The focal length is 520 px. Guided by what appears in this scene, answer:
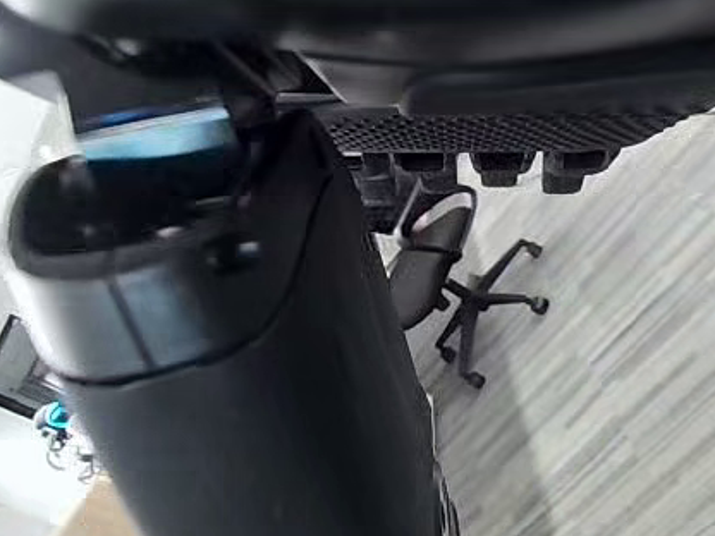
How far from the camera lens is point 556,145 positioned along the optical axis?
0.269 ft

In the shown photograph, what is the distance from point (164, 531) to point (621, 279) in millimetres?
1561

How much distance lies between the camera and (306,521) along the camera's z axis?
0.175 feet

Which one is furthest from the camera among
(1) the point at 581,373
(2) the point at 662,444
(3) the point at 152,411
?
(1) the point at 581,373

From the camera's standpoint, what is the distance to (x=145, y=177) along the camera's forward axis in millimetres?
51

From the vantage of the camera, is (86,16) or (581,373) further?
(581,373)

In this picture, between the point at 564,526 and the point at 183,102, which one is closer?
the point at 183,102

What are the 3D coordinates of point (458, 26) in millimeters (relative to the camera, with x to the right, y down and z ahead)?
(9, -21, 45)

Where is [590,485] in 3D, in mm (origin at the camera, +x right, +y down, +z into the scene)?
(535, 502, 1117)

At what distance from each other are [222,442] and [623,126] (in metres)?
0.065

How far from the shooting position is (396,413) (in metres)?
0.061

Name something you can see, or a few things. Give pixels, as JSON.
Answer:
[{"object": "chair", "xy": [459, 296]}]

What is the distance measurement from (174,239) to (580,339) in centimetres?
155.2

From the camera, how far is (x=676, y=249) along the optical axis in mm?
1258

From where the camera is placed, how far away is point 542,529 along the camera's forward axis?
1.185 meters

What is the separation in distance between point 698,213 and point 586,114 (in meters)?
1.473

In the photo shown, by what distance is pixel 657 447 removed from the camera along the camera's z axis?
3.283ft

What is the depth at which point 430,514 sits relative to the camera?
0.229 feet
